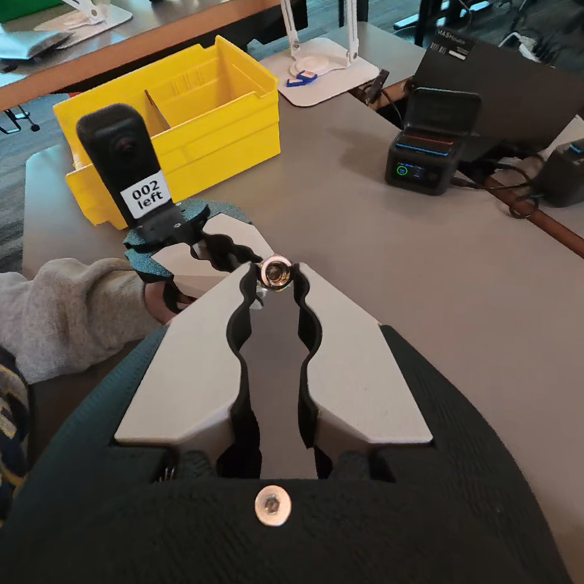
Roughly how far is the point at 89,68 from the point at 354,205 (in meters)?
0.54

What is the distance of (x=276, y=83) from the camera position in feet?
1.25

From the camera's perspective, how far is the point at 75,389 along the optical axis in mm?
309

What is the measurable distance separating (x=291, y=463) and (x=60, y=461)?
0.23m

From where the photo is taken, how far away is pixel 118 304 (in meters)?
0.30

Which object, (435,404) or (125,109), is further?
(125,109)

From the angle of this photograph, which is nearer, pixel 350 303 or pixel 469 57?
pixel 350 303

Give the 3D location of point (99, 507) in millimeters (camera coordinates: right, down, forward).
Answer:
(-34, 38, 52)

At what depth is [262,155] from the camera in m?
0.46

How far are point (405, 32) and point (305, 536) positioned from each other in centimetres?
263.6

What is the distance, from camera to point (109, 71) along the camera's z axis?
0.57 meters

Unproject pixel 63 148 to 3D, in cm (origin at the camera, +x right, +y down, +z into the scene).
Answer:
(-45.2, -28.3, 58.2)

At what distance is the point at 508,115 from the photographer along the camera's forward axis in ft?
1.38

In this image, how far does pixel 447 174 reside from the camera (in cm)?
35.7

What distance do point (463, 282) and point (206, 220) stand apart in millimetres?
258

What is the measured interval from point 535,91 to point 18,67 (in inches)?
32.53

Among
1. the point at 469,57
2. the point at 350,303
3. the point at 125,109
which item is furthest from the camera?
the point at 469,57

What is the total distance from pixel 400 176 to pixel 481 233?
0.11m

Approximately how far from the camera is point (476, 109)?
341mm

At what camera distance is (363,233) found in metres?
0.37

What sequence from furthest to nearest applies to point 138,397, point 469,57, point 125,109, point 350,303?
point 469,57 > point 125,109 > point 350,303 > point 138,397

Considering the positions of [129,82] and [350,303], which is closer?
[350,303]

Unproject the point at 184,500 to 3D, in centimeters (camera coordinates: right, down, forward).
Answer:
(-1.8, 3.5, 5.0)
